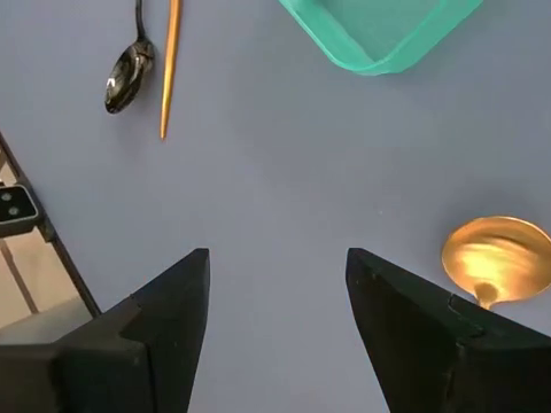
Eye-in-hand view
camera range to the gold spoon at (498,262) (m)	0.19
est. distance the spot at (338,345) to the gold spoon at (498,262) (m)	0.11
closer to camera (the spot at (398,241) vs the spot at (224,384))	spot at (398,241)
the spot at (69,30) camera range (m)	0.32
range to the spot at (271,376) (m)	0.28
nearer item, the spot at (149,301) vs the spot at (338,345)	spot at (149,301)
